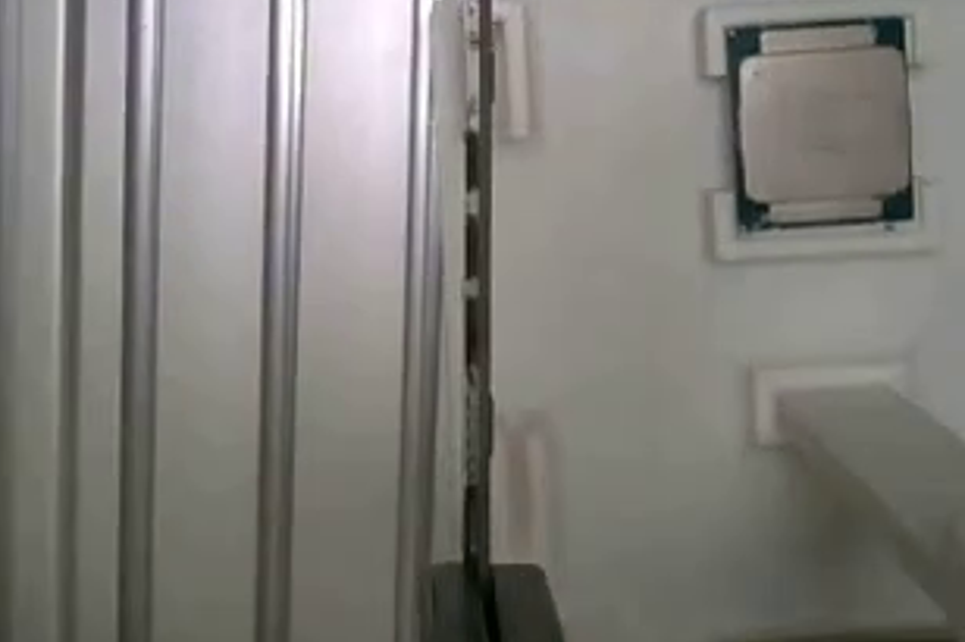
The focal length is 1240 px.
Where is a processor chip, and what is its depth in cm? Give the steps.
Position in the image: (816, 92)
Opposite edges: (816, 22), (825, 222)
Size in the image = sqrt((825 - 816)**2 + (222 - 22)**2) = 200 px
Real size ~ 5.1 cm
Depth = focal length * real size / size in the image = 1240 * 5.1 / 200 = 31.6 cm
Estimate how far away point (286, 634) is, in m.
0.34
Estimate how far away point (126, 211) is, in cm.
34.2
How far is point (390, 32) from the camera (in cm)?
33.5
